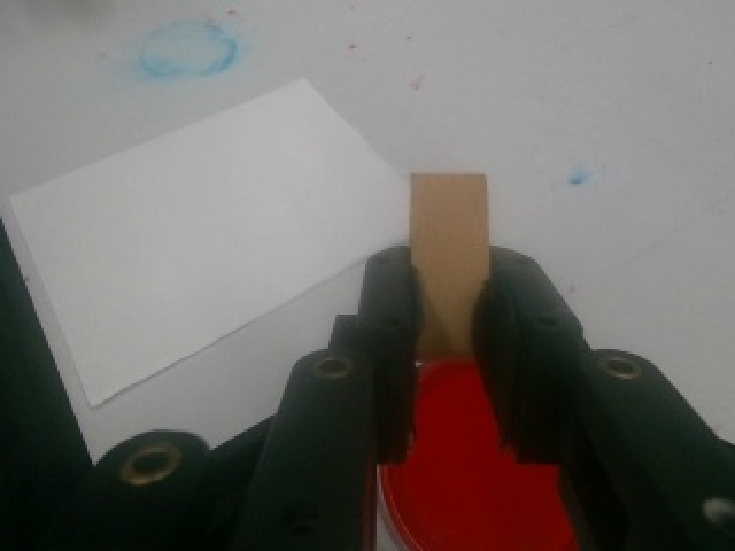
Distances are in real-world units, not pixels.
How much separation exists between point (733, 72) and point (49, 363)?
0.36 metres

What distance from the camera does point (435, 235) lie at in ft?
0.32

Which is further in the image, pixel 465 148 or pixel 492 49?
pixel 492 49

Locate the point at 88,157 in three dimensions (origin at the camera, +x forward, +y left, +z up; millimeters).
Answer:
(232, 124, 53)

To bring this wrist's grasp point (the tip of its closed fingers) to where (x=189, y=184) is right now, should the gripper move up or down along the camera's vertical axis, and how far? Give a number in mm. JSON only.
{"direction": "up", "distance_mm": 46}

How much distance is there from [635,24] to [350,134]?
0.627ft

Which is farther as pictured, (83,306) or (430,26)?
(430,26)

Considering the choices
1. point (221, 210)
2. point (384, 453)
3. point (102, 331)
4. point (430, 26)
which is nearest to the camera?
point (384, 453)

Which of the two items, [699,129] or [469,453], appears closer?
[469,453]

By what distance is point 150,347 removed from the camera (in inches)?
7.48

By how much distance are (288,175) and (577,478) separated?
7.38 inches

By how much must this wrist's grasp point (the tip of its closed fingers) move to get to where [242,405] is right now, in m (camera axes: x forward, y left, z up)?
(0.069, 0.062, -0.039)

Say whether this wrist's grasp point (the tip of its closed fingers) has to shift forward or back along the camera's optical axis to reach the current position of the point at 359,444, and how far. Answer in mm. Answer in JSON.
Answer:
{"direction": "back", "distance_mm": 53}

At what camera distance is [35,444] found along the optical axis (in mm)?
177

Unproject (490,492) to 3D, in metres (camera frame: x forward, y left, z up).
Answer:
(0.153, -0.039, -0.068)

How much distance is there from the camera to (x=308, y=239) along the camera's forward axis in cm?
21.2

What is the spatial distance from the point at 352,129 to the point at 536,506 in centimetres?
17.8

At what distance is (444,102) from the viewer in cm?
25.1

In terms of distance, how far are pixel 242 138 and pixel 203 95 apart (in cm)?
3.6

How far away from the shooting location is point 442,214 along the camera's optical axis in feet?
0.32

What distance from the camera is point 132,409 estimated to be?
18.0cm

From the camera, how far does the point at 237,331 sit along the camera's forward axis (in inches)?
7.58

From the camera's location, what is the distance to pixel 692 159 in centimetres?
23.5

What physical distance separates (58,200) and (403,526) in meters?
0.19

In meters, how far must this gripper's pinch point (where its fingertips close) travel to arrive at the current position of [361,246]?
0.10

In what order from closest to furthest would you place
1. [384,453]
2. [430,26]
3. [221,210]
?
[384,453] → [221,210] → [430,26]

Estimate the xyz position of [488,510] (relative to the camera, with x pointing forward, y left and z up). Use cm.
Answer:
(15.0, -3.7, -7.2)
